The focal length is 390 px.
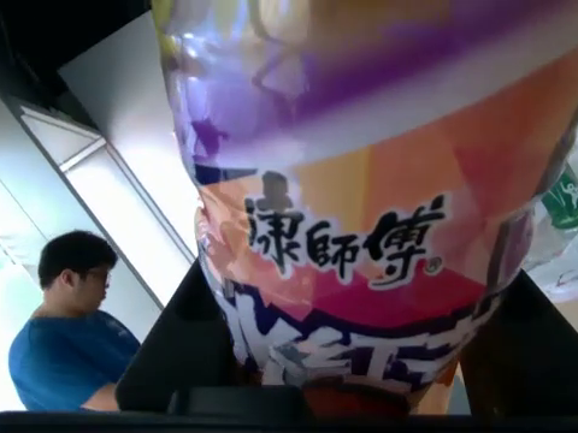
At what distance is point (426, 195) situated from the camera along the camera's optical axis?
0.053 m

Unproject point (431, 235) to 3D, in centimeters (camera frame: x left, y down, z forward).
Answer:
(-2.1, 0.3, 5.6)

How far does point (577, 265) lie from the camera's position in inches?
15.79

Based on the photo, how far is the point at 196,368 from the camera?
0.073 meters

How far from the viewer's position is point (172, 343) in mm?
78

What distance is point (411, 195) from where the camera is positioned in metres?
0.053

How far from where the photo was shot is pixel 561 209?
1.700 feet

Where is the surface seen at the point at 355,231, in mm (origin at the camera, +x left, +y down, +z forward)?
(-10, 2, 56)

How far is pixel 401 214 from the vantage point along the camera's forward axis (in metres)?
0.054

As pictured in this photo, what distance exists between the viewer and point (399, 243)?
5.7cm

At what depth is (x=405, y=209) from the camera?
0.054 metres
